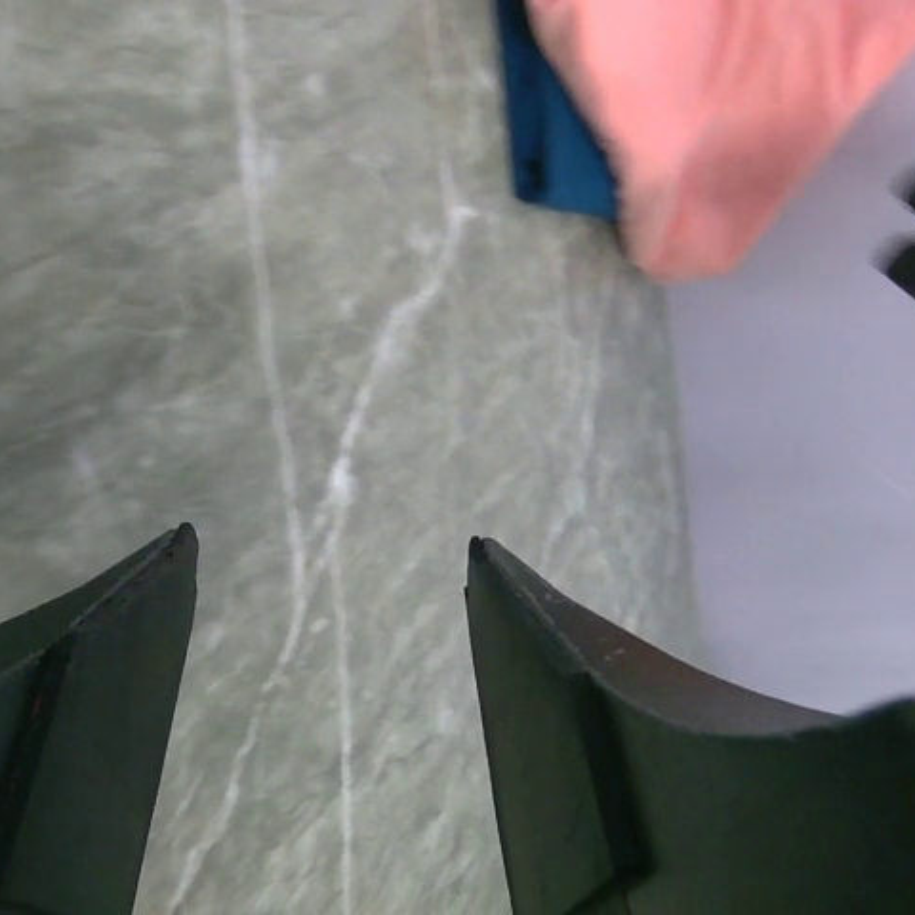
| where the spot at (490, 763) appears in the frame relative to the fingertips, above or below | below |
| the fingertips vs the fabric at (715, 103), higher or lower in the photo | lower |
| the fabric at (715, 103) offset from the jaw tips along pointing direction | 33 cm |
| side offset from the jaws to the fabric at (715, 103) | 20 cm to the right |
